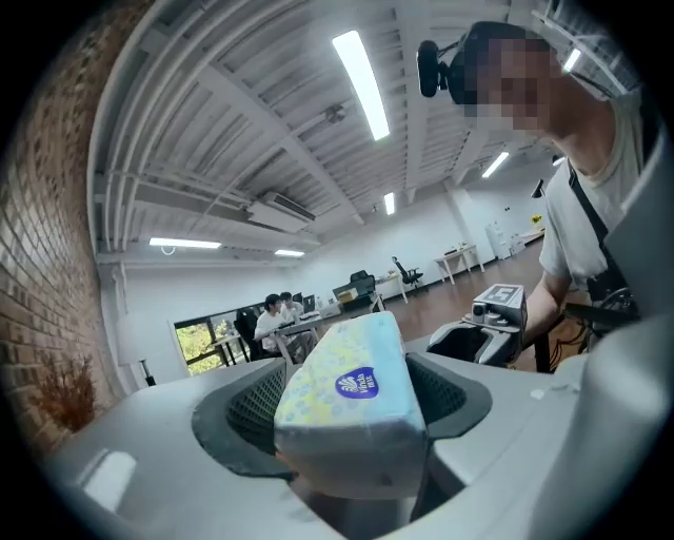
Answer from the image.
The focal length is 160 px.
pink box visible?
no
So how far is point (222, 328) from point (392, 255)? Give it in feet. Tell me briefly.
About 15.4 feet, straight-line.
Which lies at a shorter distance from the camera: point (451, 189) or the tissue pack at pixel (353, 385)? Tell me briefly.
Looks like the tissue pack at pixel (353, 385).
